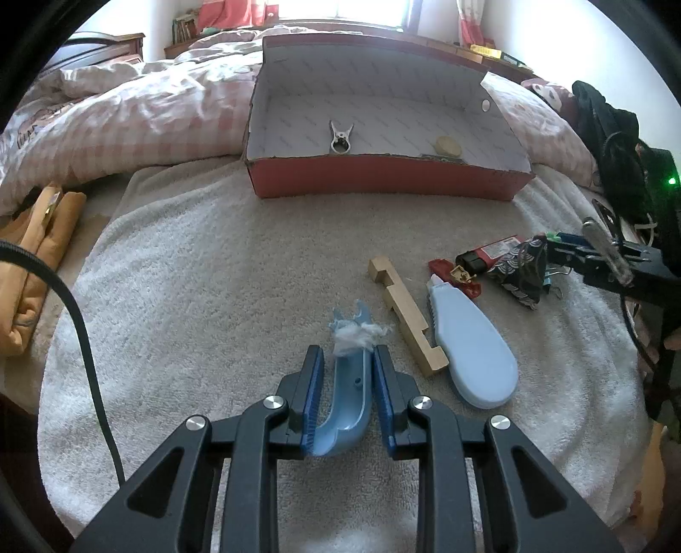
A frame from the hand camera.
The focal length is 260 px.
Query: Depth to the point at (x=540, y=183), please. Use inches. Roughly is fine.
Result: 10 in.
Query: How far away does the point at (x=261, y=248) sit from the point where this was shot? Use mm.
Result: 171 mm.
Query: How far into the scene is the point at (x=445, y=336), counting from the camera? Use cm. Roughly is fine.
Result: 13 cm.
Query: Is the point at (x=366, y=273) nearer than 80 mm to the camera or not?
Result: No.
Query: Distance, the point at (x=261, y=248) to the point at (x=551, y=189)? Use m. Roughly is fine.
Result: 0.40 m.
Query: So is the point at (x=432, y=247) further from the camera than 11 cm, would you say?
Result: Yes.
